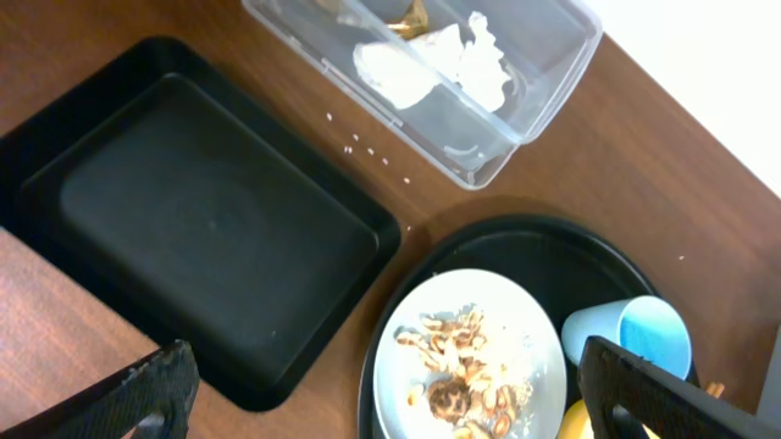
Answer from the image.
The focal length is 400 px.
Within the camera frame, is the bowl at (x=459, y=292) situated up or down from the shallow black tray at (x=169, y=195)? Down
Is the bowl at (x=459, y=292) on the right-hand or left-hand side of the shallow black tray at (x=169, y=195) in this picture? Right
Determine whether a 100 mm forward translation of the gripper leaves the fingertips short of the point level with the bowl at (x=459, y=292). Yes
